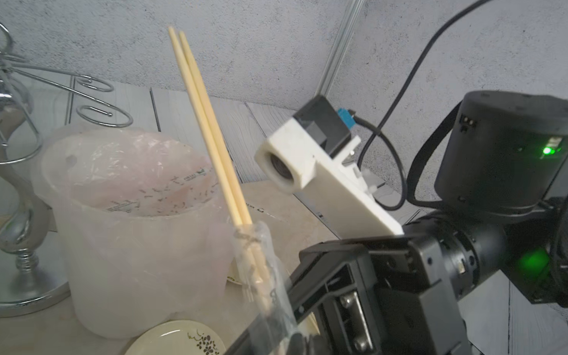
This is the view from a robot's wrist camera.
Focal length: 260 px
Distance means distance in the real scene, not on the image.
Report the point-to-point distance between the spot at pixel (534, 24) and the spot at pixel (123, 159). Use a full sentence.

The spot at pixel (534, 24) and the spot at pixel (123, 159) are 794 mm apart.

What's the distance to the spot at pixel (534, 24) from the camera position? Use a full sentence.

In this image, the depth of the spot at pixel (534, 24) is roughly 514 mm.

Depth check: is the spot at pixel (309, 23) in front of the spot at pixel (476, 178) from the camera's point of view?

No

how about the spot at pixel (27, 240), is it farther than 300 mm from the camera

Yes

